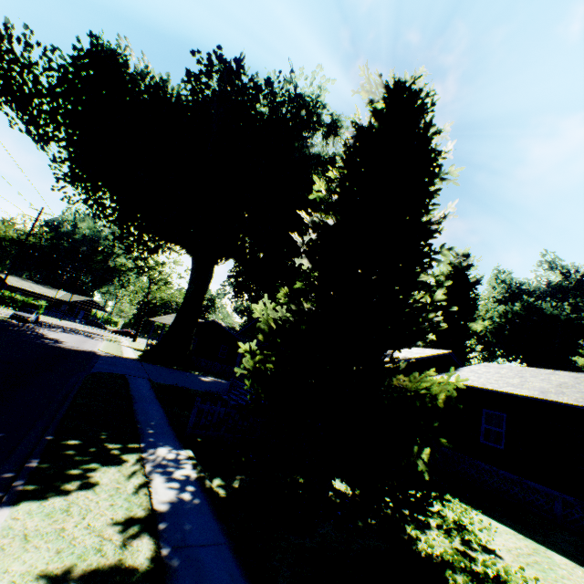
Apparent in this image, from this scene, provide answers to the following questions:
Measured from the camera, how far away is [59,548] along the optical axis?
3.72 metres

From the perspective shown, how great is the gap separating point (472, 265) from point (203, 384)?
128 feet

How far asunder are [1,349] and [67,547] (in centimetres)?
1744

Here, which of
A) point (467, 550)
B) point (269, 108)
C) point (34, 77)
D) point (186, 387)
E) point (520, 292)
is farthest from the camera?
point (520, 292)

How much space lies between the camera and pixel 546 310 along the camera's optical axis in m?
43.5

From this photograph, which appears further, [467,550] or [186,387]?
[186,387]

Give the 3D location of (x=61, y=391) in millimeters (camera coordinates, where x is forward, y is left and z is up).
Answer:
(11078, 8741, -3756)

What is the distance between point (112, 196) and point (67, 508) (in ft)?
95.6

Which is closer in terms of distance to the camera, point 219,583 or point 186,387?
point 219,583

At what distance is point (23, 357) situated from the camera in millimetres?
15094

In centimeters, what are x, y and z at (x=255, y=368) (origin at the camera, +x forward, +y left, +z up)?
(831, 105, -217)

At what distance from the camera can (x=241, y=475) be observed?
7781 millimetres

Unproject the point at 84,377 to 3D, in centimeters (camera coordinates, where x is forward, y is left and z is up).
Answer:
(1387, 986, -405)

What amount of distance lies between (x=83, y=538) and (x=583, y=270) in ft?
242

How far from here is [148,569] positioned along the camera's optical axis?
12.4 feet

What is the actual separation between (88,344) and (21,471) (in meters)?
29.6

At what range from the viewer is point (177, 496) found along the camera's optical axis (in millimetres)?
5695

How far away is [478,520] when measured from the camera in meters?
9.03

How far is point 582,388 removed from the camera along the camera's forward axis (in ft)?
43.4

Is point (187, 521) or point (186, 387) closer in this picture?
point (187, 521)

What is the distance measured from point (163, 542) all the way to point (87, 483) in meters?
2.08

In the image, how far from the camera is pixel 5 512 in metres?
4.09

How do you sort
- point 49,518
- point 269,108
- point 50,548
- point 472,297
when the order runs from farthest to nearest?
point 472,297
point 269,108
point 49,518
point 50,548
